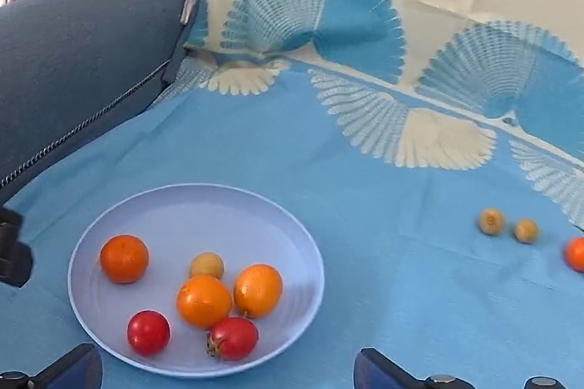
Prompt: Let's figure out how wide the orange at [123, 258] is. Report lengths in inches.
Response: My estimate is 1.5 in.

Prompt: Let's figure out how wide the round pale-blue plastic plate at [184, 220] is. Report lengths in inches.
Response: My estimate is 7.6 in.

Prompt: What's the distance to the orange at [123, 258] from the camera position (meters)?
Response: About 0.340 m.

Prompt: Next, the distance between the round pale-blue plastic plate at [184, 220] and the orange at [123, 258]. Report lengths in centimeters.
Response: 7.7 cm

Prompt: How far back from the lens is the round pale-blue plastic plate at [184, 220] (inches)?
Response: Close to 15.6 in.

